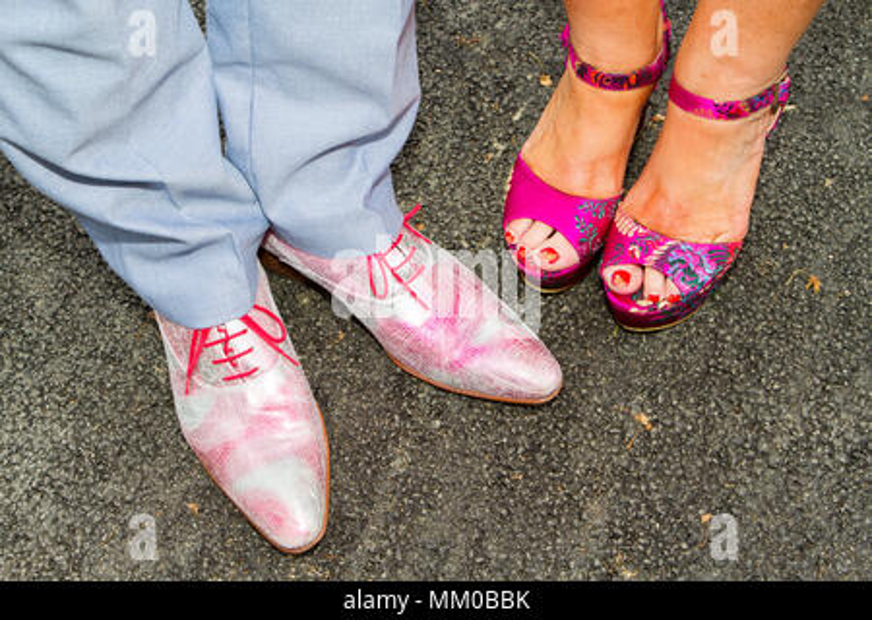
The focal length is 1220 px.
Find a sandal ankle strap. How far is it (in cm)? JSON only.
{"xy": [731, 107], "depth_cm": 85.4}
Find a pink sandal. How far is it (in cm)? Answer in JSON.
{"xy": [673, 250], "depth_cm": 92.8}
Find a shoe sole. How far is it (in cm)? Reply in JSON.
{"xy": [295, 274], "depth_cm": 98.2}
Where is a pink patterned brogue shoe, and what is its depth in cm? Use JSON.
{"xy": [435, 316], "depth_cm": 92.4}
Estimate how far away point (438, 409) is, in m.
0.944
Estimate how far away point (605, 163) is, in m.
0.936
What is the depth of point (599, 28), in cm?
85.2
